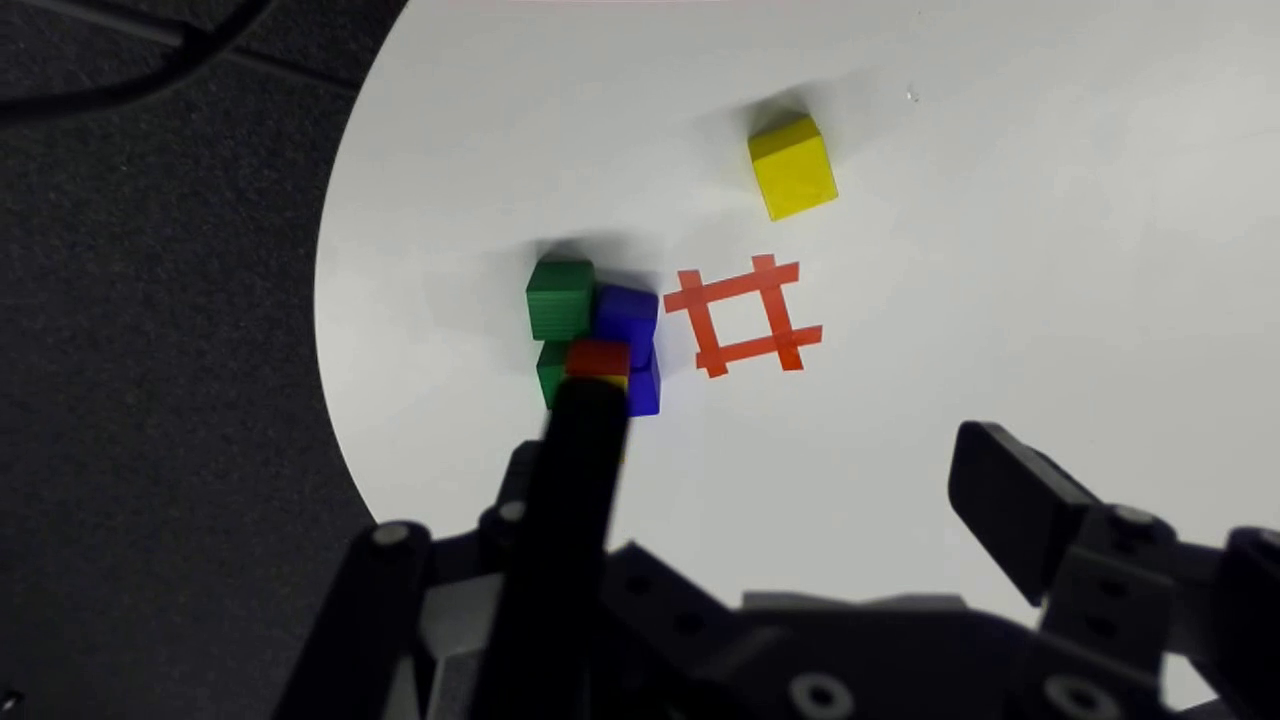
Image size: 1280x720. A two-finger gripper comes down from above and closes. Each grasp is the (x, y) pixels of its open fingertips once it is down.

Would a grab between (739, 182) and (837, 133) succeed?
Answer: Yes

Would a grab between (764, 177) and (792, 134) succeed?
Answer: No

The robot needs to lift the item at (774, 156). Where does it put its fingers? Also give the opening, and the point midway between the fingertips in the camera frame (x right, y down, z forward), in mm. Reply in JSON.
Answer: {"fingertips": [[744, 183], [837, 146]], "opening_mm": 70, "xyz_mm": [119, -144, 508]}

